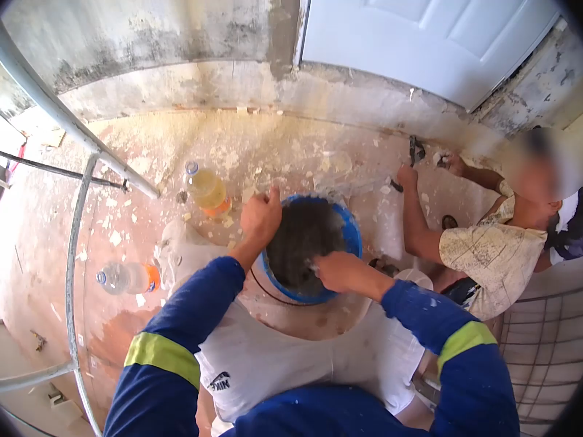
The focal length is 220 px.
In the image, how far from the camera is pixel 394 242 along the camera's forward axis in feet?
2.753

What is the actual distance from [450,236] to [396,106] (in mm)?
630

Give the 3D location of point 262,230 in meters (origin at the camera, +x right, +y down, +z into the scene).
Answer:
(-0.055, 0.022, 0.419)

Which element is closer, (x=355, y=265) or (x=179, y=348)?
(x=179, y=348)

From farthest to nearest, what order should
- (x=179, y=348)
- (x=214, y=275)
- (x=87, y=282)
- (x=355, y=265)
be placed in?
1. (x=87, y=282)
2. (x=355, y=265)
3. (x=214, y=275)
4. (x=179, y=348)

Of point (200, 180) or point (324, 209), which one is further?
point (324, 209)

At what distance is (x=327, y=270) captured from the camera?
458mm

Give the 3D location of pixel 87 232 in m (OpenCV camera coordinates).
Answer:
(-0.940, 0.075, 0.708)

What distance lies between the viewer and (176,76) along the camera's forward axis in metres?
0.675

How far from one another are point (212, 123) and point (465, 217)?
1332 millimetres

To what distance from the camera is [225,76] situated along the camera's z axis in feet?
2.306

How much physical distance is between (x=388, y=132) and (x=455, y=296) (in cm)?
79.8

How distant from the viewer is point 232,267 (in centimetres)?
34.8

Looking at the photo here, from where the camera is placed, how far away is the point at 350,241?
0.583 m

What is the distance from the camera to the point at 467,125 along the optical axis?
30.71 inches

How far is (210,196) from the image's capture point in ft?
1.847

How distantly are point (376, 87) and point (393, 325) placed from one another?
0.820m

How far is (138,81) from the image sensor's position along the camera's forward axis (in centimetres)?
65.3

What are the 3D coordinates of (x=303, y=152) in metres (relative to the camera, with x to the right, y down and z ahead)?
(0.052, -0.271, 0.889)

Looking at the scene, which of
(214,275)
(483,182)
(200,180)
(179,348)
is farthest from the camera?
(483,182)

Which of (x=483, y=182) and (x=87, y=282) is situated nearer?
(x=483, y=182)

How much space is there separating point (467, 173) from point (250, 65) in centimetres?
85.9

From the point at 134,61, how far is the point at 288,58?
2.017 feet
